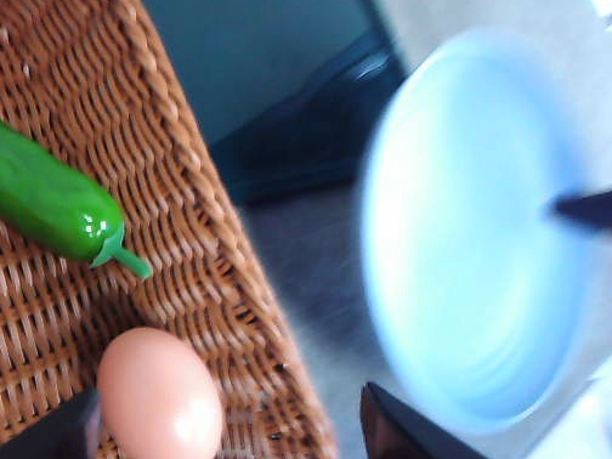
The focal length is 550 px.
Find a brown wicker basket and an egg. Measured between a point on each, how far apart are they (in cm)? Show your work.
Brown wicker basket: at (60, 54), depth ≈ 24.3 cm
Egg: at (163, 413), depth ≈ 20.0 cm
Difference across the image ≈ 15.5 cm
Depth difference = 24.3 - 20.0 = 4.3 cm
Straight-line distance = sqrt(difference across the image^2 + depth difference^2) = sqrt(15.5^2 + 4.3^2) = 16.1 cm
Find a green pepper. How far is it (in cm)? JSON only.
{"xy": [6, 170], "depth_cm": 20.3}
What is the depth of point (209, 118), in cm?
31.0
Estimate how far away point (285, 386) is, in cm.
22.3
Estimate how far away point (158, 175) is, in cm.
23.0
